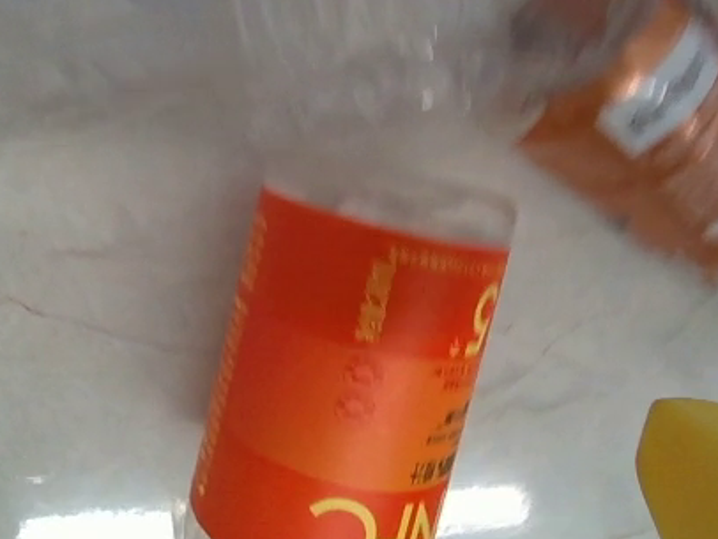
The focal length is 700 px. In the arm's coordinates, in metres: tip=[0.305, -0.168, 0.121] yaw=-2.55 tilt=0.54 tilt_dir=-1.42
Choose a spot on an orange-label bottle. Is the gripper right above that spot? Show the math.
Orange-label bottle: at (352, 430)
Spot straight below the gripper: (220, 345)
Offset right in the picture ≈ 0.022 m
Offset up in the picture ≈ -0.014 m
Picture right, in the arm's axes = (cos(yaw), sin(yaw)) = (cos(-2.55), sin(-2.55)) = (-0.830, -0.558)
Picture up, in the arm's axes = (-sin(yaw), cos(yaw)) = (0.558, -0.830)
Move = offset right × picture right + offset up × picture up = 0.022 × (-0.830, -0.558) + (-0.014) × (0.558, -0.830) = (-0.026, -0.001) m
Target = tip + move = (0.305, -0.168) + (-0.026, -0.001) = (0.279, -0.169) m
Length of the move = √((-0.026)² + (-0.001)²) = 0.026 m
Lined up (within 0.02 m)? 0.026 ≥ 0.02, so no
